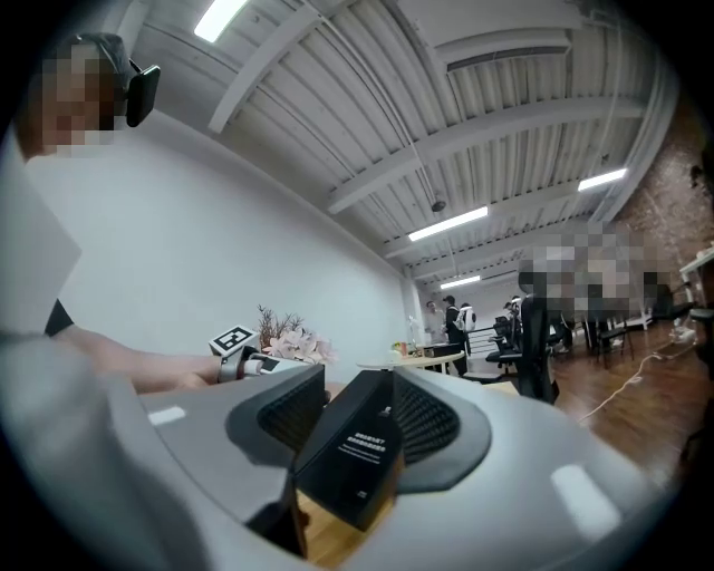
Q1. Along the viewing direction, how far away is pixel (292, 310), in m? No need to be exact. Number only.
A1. 1.5

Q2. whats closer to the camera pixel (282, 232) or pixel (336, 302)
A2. pixel (282, 232)

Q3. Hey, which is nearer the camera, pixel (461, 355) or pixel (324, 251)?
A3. pixel (461, 355)

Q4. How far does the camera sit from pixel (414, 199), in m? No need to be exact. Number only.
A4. 2.4

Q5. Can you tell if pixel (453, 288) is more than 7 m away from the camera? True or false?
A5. false

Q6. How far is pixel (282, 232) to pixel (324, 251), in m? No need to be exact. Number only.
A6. 0.6

